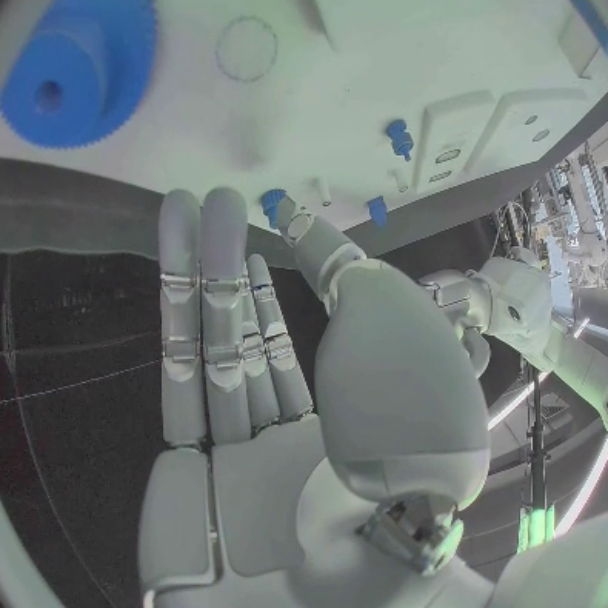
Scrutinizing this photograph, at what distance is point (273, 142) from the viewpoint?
103 millimetres

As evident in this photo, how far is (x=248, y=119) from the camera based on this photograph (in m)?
0.08

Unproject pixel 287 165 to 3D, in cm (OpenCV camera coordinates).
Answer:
(-1.2, -7.4, 12.6)

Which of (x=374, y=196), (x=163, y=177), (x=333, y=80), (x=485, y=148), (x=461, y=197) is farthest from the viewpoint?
(x=461, y=197)

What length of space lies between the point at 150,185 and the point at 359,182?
0.17 m

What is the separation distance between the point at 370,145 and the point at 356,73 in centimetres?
6.0

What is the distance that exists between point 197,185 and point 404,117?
13.6 cm

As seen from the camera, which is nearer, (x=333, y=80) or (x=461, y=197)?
(x=333, y=80)

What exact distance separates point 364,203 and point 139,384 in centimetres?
62.5

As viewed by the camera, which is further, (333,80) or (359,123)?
(359,123)

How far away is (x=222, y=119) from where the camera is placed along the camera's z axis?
78 mm

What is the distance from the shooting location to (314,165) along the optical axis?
134mm

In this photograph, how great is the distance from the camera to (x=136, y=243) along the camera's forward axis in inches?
5.75

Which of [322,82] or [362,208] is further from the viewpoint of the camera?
[362,208]

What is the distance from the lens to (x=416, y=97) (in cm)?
8.5

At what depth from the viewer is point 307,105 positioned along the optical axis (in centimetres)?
8.4

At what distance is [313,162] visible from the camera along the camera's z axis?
130mm

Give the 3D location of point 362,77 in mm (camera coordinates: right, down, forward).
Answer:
(26, -85, 72)

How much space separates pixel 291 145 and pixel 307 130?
13 millimetres

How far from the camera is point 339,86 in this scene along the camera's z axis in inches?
3.00

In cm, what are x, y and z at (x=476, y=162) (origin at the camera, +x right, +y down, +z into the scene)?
(17.7, -11.8, 14.8)

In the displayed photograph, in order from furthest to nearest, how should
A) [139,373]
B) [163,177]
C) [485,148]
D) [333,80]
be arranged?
[139,373] > [485,148] > [163,177] > [333,80]

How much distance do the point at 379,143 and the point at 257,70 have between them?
98 mm
